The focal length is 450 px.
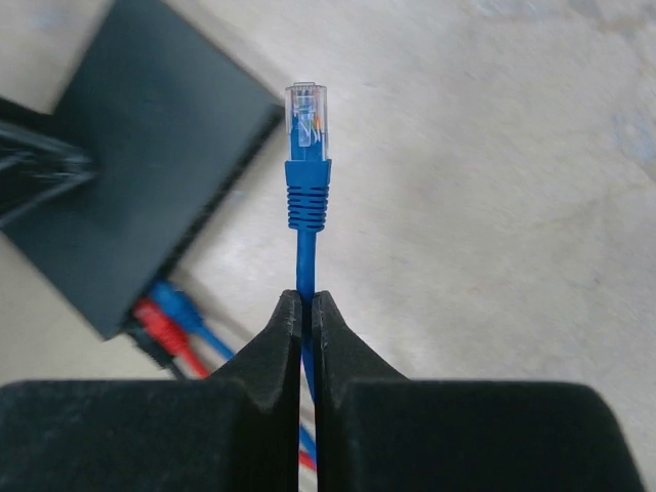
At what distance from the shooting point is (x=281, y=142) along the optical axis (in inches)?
8.76

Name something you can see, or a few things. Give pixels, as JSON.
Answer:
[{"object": "thin blue cable", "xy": [308, 261]}]

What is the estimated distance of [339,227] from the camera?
0.221m

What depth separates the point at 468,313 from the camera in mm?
212

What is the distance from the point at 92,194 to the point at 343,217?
130mm

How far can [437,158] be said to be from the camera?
0.206 metres

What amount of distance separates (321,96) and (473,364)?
5.91 inches

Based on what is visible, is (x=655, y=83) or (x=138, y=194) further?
(x=138, y=194)

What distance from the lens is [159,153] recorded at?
0.212 meters

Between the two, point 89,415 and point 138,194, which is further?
point 138,194

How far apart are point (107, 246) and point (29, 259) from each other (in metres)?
0.056

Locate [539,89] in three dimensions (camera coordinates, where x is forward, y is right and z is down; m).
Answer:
(0.192, 0.090, -0.066)

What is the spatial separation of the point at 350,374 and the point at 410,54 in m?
0.168

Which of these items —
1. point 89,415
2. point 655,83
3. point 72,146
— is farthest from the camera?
point 72,146

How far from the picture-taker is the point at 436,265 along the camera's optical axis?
0.697 feet

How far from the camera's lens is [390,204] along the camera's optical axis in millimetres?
214

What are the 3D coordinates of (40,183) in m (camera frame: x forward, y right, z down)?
(0.205, -0.136, -0.029)

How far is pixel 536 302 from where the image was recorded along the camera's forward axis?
0.204 meters
